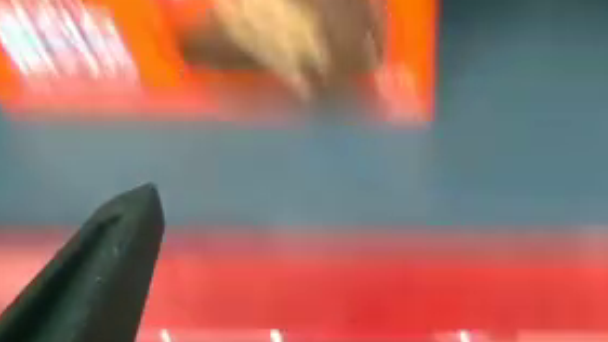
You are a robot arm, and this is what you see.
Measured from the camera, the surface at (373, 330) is 24.2 cm away.
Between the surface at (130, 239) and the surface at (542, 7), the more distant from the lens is the surface at (542, 7).
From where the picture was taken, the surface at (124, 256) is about 10.5 cm away.
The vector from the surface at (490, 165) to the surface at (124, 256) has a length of 18.6 cm.
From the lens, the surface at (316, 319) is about 24.5 cm away.
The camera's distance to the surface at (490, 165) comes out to 26.3 cm.
